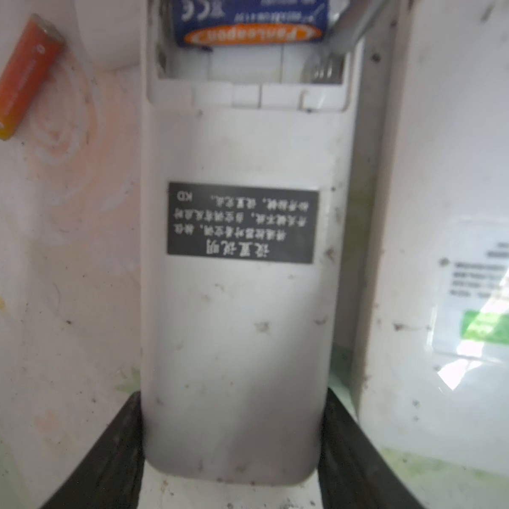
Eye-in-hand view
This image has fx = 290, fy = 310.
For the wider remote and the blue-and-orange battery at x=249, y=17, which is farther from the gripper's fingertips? the blue-and-orange battery
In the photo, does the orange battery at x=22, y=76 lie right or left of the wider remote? left
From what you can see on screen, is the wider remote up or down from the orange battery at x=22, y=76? down
